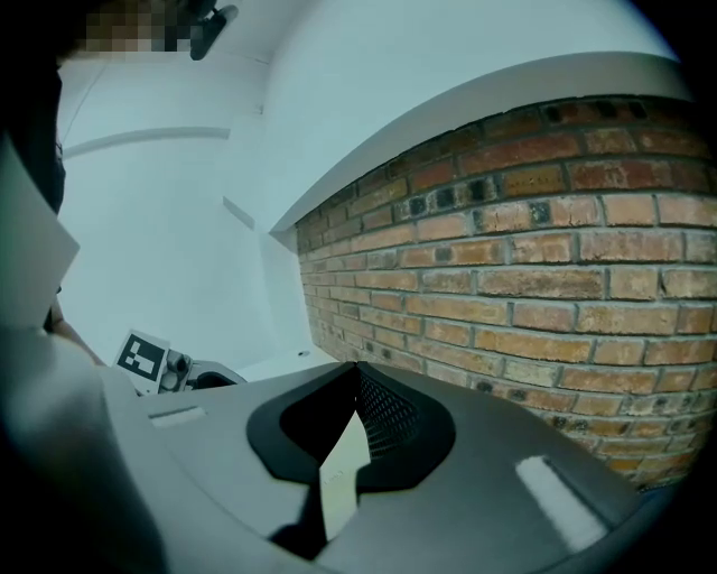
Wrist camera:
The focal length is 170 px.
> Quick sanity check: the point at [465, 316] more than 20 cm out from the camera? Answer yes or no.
yes
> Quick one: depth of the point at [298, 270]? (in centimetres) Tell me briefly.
93.5 cm.
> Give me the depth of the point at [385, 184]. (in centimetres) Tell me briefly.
That's 41.2 cm.
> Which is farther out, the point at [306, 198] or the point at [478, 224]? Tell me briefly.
The point at [306, 198] is farther.
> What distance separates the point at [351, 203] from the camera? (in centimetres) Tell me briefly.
52.7 cm or so.
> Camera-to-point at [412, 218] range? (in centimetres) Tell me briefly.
It's about 37.7 cm away.
